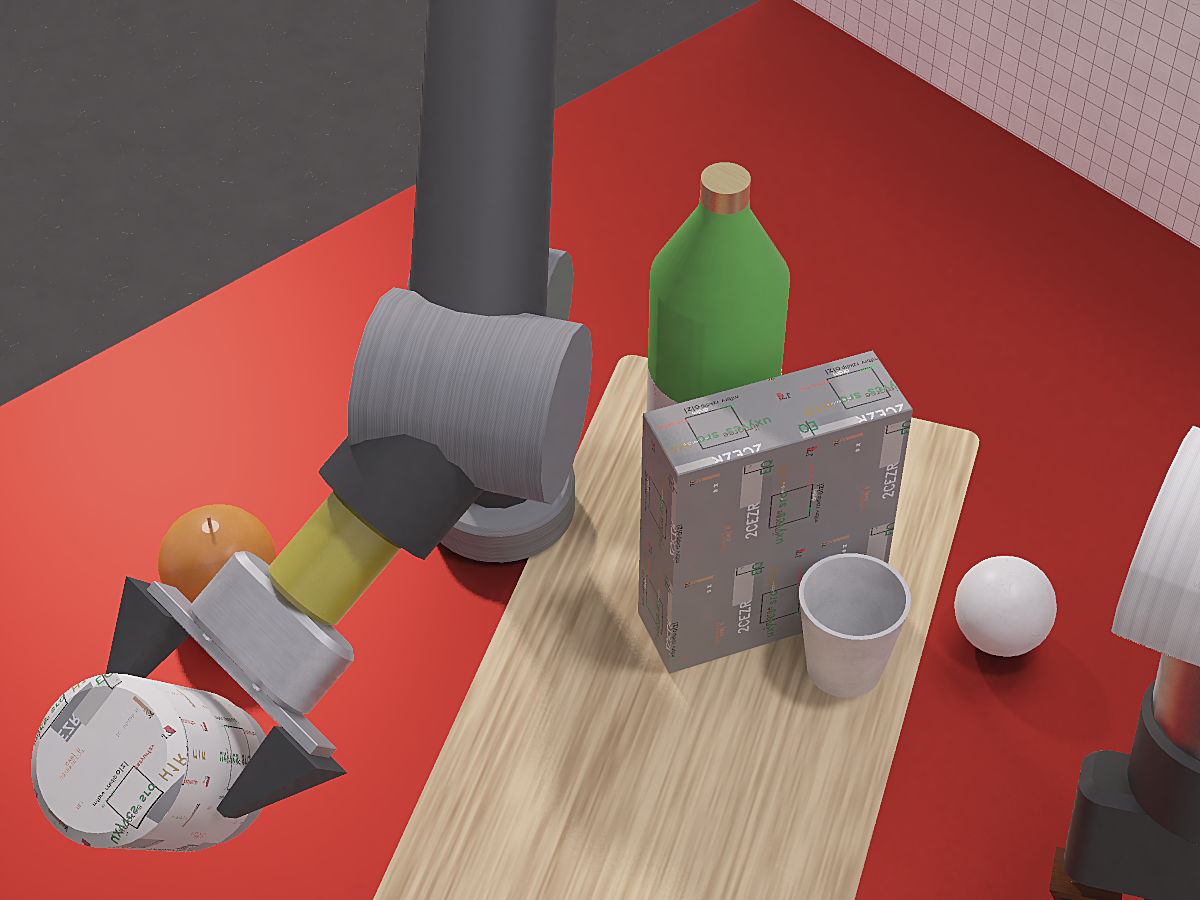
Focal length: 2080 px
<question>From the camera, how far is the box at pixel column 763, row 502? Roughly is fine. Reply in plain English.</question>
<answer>The camera is separated from the box at pixel column 763, row 502 by 129cm.</answer>
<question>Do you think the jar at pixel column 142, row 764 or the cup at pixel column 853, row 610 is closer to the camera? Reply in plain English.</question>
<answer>Of the jar at pixel column 142, row 764 and the cup at pixel column 853, row 610, the lower depth value goes to the jar.</answer>
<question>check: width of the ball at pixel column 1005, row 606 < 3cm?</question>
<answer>No</answer>
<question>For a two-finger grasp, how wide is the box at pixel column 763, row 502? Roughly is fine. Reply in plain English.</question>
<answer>The box at pixel column 763, row 502 is approximately 17cm in width.</answer>
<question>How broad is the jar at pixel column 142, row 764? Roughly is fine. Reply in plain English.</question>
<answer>Edge to edge, the jar at pixel column 142, row 764 spans 9cm.</answer>
